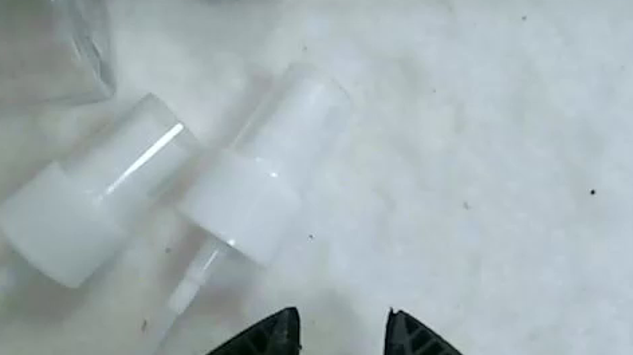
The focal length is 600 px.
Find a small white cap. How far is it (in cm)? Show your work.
Pixel: (67, 223)
Edges: (26, 258), (179, 121)
Apparent span = sqrt((179 - 26)**2 + (258 - 121)**2) = 205 px
True span ~ 4.3 cm
Distance = focal length * true span / apparent span = 600 * 4.3 / 205 = 12.6 cm
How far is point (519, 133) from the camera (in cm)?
14.9
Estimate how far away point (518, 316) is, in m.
0.145
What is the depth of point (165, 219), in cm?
14.6
